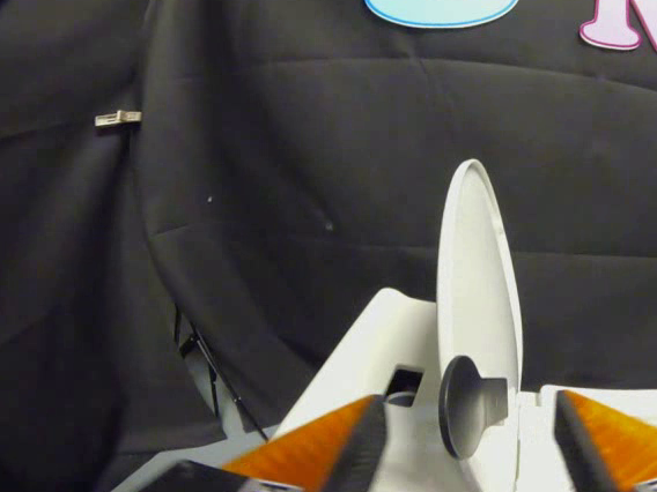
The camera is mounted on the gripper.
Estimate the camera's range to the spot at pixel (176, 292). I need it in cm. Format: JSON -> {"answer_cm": 95.3}
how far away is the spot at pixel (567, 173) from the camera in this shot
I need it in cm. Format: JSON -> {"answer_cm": 56.2}
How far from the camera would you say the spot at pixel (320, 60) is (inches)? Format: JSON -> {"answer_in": 25.3}
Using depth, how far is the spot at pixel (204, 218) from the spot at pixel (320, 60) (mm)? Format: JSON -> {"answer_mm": 475}
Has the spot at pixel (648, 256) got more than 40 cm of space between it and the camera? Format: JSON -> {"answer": true}
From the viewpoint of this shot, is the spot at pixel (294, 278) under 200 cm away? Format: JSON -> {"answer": true}
